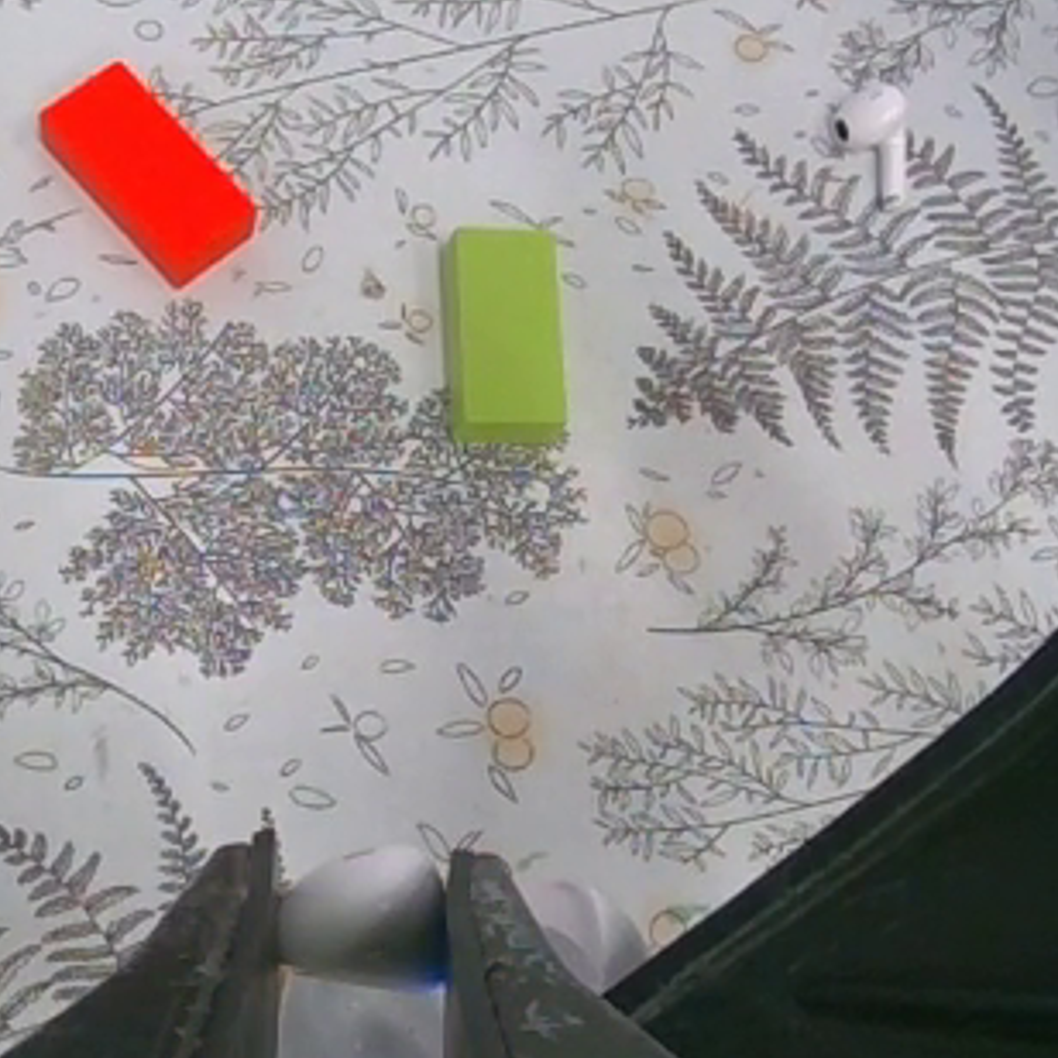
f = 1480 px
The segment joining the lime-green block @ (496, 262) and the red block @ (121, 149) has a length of 9.1 centimeters.
